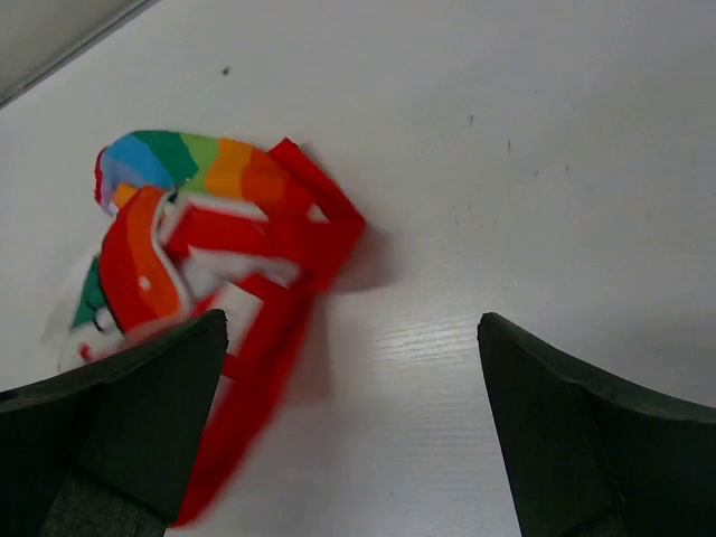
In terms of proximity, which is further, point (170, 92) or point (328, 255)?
point (170, 92)

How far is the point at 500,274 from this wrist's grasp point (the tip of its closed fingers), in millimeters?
186

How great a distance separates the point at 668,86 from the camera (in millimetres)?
275

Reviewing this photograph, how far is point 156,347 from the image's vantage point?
0.11 m

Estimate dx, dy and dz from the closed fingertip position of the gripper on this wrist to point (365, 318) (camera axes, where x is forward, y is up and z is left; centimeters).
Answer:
(19.9, -2.3, -0.4)

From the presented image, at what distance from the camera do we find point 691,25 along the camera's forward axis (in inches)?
10.79

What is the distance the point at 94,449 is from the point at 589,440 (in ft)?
0.29

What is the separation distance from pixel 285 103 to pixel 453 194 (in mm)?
196

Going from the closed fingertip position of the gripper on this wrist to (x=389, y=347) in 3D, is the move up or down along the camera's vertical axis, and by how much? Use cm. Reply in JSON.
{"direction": "down", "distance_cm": 4.4}

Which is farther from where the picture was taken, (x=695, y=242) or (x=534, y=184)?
(x=534, y=184)

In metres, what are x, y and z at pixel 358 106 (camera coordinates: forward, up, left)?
(0.379, 0.137, 0.008)

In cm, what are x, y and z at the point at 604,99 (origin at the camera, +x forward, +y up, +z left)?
(29.1, 11.1, -15.8)

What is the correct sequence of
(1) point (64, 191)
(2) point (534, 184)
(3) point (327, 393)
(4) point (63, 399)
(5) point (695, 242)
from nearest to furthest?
1. (4) point (63, 399)
2. (5) point (695, 242)
3. (2) point (534, 184)
4. (3) point (327, 393)
5. (1) point (64, 191)

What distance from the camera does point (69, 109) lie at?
593 millimetres

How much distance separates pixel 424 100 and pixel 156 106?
0.33 m

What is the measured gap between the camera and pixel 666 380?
0.25 metres

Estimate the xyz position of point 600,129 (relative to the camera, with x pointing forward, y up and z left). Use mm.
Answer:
(290, 91, -155)

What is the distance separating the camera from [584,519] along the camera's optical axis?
0.254 ft

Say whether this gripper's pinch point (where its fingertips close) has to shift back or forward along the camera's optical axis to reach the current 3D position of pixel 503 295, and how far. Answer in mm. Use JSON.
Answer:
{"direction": "forward", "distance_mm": 154}

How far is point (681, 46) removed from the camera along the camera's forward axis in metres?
0.28

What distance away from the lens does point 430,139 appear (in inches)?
13.57

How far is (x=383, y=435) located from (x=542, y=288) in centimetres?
15.8

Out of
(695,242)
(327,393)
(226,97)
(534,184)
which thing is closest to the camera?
(695,242)

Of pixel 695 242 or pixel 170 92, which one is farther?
pixel 170 92

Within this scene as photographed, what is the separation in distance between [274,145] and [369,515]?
12.80 inches

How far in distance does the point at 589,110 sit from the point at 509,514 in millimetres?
273

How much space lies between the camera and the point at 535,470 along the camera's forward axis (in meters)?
0.10
